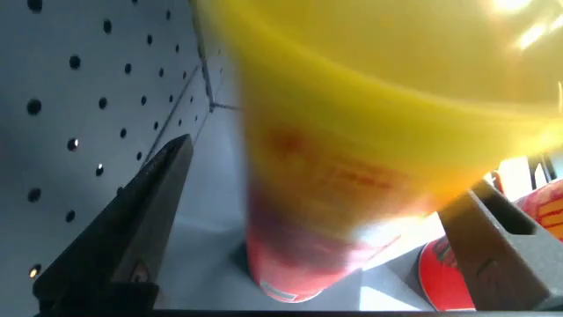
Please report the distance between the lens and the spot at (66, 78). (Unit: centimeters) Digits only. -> 11.3
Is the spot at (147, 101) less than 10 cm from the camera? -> No
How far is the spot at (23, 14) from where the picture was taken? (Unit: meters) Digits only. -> 0.091
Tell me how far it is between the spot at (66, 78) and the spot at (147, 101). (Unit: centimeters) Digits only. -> 6.4
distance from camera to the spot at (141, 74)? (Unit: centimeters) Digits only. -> 16.5
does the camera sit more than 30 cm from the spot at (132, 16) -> No
